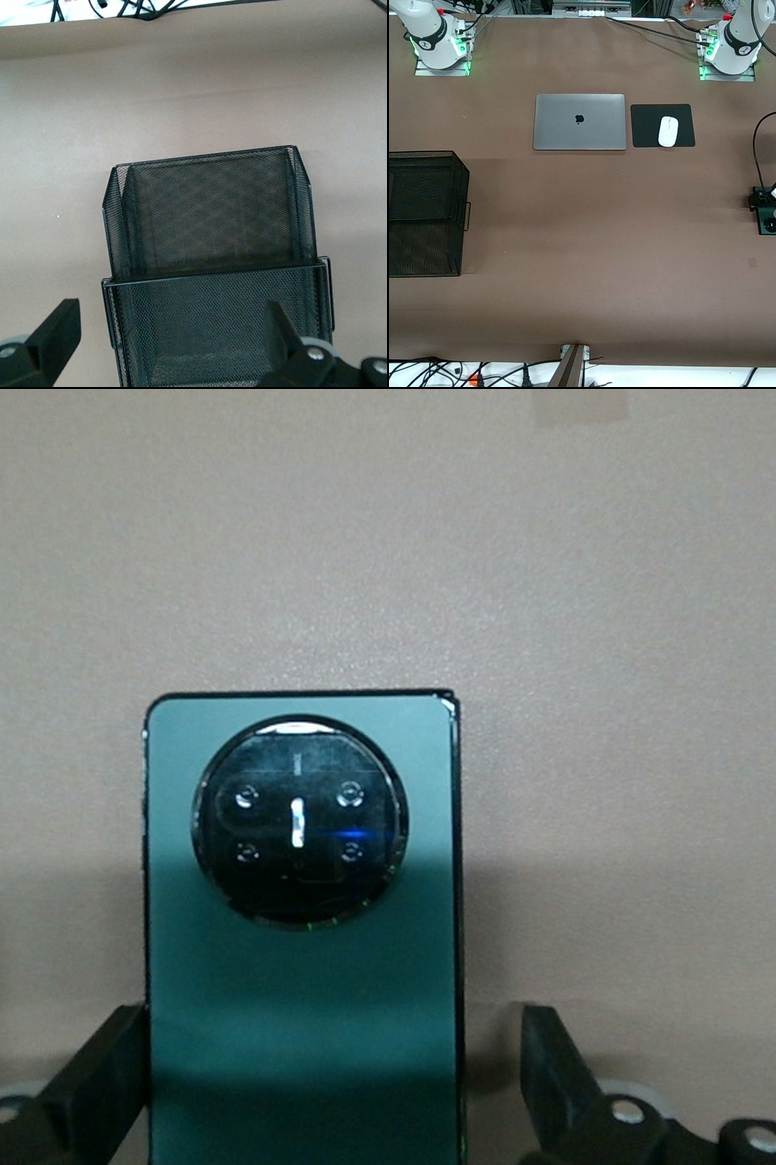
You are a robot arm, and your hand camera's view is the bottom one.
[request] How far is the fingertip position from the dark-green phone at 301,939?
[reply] 4.7 centimeters.
